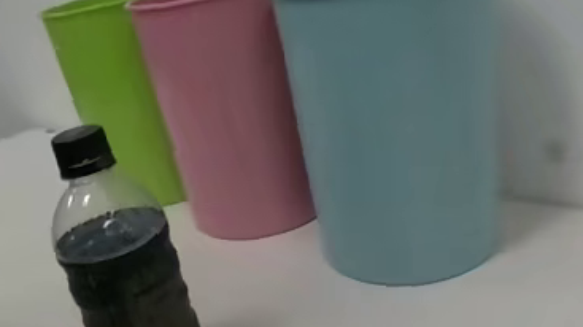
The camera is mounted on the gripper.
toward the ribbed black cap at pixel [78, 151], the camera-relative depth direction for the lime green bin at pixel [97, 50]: closer
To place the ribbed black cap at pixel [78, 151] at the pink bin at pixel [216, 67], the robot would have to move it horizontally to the right in the image.
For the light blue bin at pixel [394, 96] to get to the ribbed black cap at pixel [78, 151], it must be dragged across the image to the left.
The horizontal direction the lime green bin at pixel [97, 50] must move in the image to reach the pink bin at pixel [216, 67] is right.
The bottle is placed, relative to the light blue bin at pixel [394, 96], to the left in this shot.
